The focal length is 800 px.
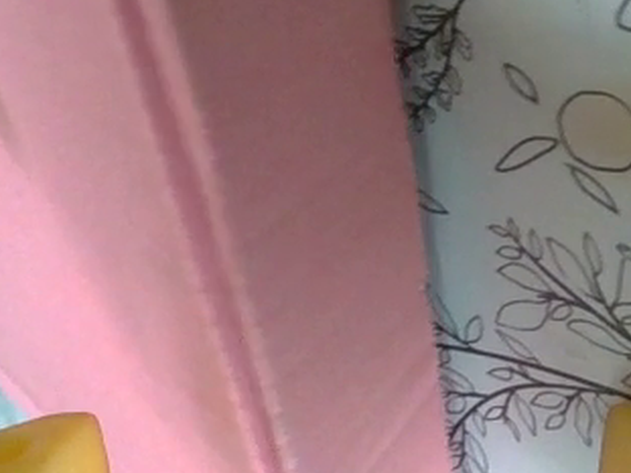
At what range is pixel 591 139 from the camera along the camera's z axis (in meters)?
0.077

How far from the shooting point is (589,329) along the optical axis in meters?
0.091

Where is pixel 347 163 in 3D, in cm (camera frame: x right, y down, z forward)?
(0.3, -0.7, 7.9)

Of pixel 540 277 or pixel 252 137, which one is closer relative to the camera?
pixel 252 137

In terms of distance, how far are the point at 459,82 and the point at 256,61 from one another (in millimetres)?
28

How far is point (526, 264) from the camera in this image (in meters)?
0.093

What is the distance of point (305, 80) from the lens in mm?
72

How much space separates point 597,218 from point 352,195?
26 millimetres

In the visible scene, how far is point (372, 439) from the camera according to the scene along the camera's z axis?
0.100 meters

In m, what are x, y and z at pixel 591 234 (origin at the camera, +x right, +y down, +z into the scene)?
(0.029, 0.000, 0.083)

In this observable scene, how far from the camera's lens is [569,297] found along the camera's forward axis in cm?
9.1

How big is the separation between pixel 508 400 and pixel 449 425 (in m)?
0.016

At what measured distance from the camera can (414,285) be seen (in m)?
0.095

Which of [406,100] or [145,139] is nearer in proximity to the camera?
[145,139]

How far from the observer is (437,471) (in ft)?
0.377

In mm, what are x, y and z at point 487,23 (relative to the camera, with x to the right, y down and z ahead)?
(18, -22, 79)

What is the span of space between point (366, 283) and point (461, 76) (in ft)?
0.082

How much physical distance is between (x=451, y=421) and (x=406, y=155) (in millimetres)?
51

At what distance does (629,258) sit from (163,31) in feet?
0.171

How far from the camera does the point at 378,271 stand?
8.9 cm
